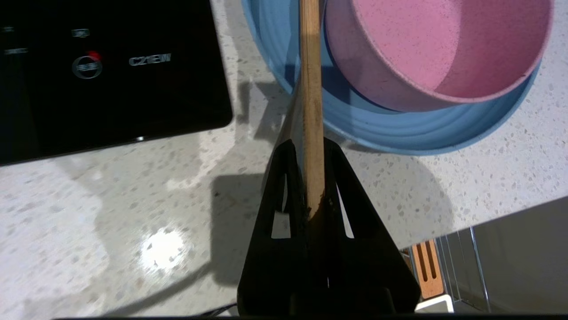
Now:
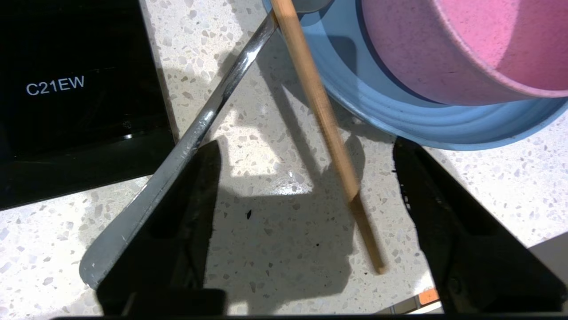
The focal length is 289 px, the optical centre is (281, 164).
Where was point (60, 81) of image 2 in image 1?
[154, 56]
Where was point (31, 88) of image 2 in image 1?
[133, 60]
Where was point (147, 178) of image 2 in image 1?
[210, 133]
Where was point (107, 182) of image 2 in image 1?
[182, 133]
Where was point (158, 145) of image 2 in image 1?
[220, 108]
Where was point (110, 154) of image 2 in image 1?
[185, 112]
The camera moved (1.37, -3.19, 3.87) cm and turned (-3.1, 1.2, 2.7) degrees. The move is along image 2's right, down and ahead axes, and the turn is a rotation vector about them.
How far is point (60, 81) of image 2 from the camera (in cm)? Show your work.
Same point in image 1: (154, 56)
Lens distortion: small
With the camera's turn undone = (154, 56) rotated by (3.1, -1.2, -2.7) degrees = (138, 43)
Shift in x = 138 - 60 = 78 px
Pixels from centre = 138 - 281 = -143 px
Depth = (focal length × move right - pixels from centre × move ahead) / shift = (289 × 1.37 - (-143) × 3.87) / 78 = (395.93 - (-553.41)) / 78 = 949.34 / 78 = 12.2 cm
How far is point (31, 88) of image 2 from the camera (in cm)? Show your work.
Same point in image 1: (133, 60)
Lens distortion: small
With the camera's turn undone = (133, 60) rotated by (3.1, -1.2, -2.7) degrees = (117, 48)
Shift in x = 117 - 31 = 86 px
Pixels from centre = 117 - 281 = -164 px
Depth = (focal length × move right - pixels from centre × move ahead) / shift = (289 × 1.37 - (-164) × 3.87) / 86 = (395.93 - (-634.68)) / 86 = 1030.61 / 86 = 12.0 cm
